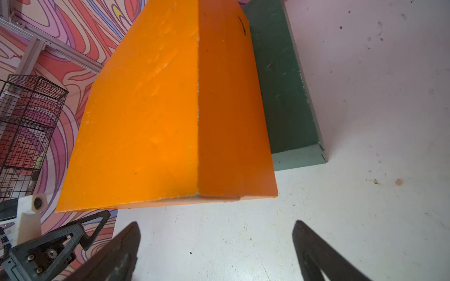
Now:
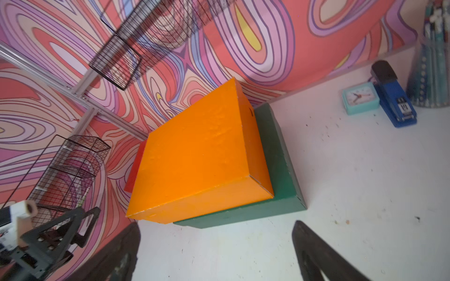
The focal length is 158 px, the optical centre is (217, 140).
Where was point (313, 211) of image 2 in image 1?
[338, 165]
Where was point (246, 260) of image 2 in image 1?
[235, 225]
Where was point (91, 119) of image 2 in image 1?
[39, 55]
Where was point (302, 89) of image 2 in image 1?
out of view
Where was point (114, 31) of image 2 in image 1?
out of view
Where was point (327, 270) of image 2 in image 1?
on the gripper
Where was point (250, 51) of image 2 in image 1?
out of view
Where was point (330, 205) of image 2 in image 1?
[368, 156]
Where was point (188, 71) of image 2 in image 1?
out of view
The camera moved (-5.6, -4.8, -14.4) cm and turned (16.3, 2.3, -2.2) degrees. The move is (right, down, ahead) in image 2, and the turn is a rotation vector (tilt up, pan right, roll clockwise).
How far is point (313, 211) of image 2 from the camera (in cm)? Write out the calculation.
Match in image 1: (338, 165)
Lens distortion: small, but non-square pixels can throw off triangulation
Depth ≈ 36.2 cm
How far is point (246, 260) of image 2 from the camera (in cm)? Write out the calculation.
Match in image 1: (235, 225)
Lens distortion: small, but non-square pixels can throw off triangulation
Depth ≈ 39.2 cm
